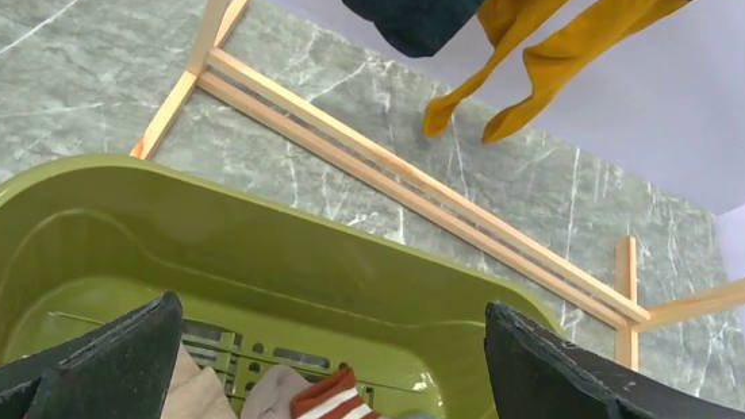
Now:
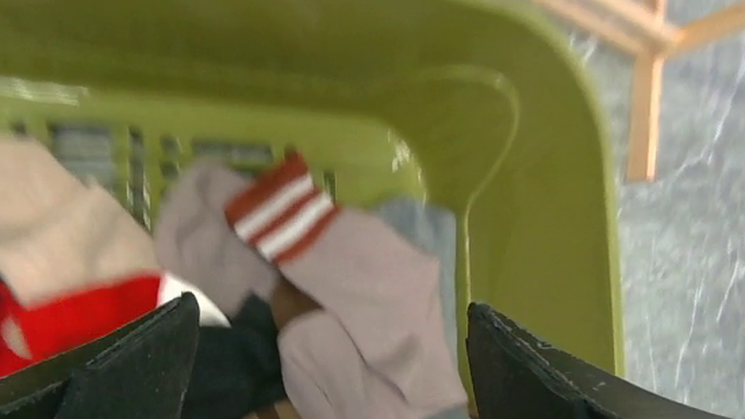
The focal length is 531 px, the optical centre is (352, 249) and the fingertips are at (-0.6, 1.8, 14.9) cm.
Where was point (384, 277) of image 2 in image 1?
out of view
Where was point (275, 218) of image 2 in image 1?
[327, 415]
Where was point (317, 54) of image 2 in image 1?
[374, 301]
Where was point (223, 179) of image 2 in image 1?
[293, 380]
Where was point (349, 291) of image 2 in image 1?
out of view
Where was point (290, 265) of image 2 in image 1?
out of view
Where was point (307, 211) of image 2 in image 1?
[352, 413]
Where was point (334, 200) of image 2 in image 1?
[372, 409]
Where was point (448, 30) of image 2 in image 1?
[467, 296]
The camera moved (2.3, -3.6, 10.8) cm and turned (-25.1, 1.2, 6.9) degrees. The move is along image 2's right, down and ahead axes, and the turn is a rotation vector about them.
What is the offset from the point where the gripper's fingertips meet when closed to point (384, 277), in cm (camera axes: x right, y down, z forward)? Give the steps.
Same point in image 1: out of view, so can't triangulate
Depth ≈ 32.7 cm
Right of the camera = (x − centre x) × depth ÷ focal length = (384 − 352) × 32.7 ÷ 531 = 2.0 cm
Down from the camera = (y − centre y) × depth ÷ focal length = (277 − 249) × 32.7 ÷ 531 = 1.7 cm
Offset = (right, down, depth) − fingertips = (2.0, 1.7, 32.7) − (-0.6, 1.8, 14.9) = (2.6, -0.1, 17.8) cm
Would the fingertips close on that exact spot? no
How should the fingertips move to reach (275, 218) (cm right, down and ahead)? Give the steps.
Same point in image 1: (327, 415)
Lens distortion: small
With the camera's turn undone = (327, 415) rotated by (25.1, -1.2, -6.9) degrees = (322, 180)
Shift in x = 322 − 275 = 47 px
Pixels from centre = 322 − 352 = -30 px
Depth = (focal length × move right − pixels from centre × move ahead) ÷ shift = (531 × 2.3 − (-30) × 10.8) ÷ 47 = (1221.3 − (-324)) ÷ 47 = 1545.3 ÷ 47 = 32.9 cm
Right of the camera = (x − centre x) × depth ÷ focal length = (275 − 352) × 32.9 ÷ 531 = -4.8 cm
Down from the camera = (y − centre y) × depth ÷ focal length = (218 − 249) × 32.9 ÷ 531 = -1.9 cm
Offset = (right, down, depth) − fingertips = (-4.8, -1.9, 32.9) − (-0.6, 1.8, 14.9) = (-4.2, -3.7, 18.0) cm
Would the fingertips close on that exact spot? no
